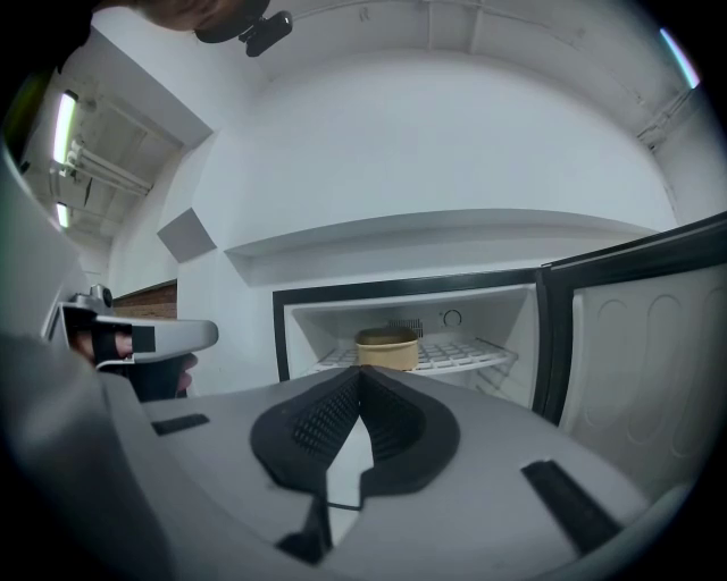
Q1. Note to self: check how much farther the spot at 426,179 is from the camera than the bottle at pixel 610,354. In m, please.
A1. Not in frame.

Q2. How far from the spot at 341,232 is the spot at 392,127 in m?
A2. Approximately 0.489 metres.

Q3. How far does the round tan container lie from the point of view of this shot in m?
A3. Approximately 0.251 metres.

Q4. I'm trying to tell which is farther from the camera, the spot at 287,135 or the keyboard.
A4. Keyboard not found.

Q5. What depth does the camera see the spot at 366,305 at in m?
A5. Approximately 0.238 metres.

